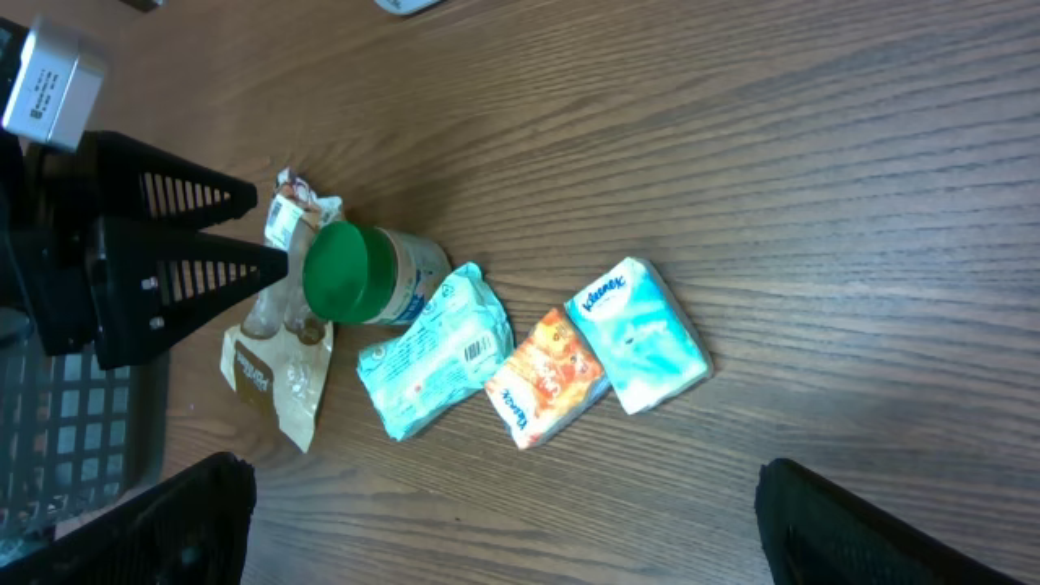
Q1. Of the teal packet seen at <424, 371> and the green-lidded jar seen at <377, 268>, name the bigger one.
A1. The teal packet, I'd say.

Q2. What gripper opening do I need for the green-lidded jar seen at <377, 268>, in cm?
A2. 6.1 cm or so.

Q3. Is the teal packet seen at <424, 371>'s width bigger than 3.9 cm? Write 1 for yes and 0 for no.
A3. 1

